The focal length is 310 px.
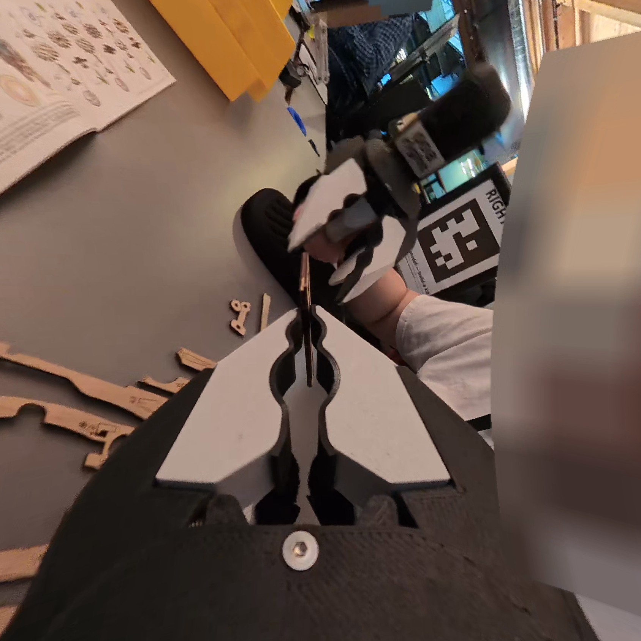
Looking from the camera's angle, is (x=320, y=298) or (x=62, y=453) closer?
(x=62, y=453)

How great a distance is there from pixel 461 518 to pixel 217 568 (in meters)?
0.044

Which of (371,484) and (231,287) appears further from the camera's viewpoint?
(231,287)

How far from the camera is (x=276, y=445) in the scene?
70 mm

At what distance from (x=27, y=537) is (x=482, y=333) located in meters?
0.431

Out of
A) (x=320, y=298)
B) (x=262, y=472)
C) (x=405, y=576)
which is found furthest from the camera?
(x=320, y=298)

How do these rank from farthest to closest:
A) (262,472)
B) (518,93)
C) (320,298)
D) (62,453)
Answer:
(518,93) → (320,298) → (62,453) → (262,472)

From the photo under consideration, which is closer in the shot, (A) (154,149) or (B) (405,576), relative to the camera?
(B) (405,576)

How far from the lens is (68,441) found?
0.413 ft

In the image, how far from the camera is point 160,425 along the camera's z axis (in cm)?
7.4

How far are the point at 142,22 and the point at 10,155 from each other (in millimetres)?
261

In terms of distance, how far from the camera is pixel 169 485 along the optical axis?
2.42 inches

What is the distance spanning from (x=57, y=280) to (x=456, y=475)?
0.618ft

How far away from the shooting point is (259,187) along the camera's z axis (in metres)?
0.384

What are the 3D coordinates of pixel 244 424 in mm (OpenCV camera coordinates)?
(-19, 26, 75)

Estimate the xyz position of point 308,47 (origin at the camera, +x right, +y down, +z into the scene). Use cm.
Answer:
(-4.9, -108.3, 128.4)

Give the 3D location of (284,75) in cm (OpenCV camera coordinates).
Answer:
(-9.0, -59.6, 78.2)

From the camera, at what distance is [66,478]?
121 millimetres

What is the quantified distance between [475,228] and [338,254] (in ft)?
1.919

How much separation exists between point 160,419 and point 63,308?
11.4 cm

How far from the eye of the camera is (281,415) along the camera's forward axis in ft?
0.255

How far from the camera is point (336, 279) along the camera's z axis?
0.829 feet

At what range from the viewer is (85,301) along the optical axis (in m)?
0.156
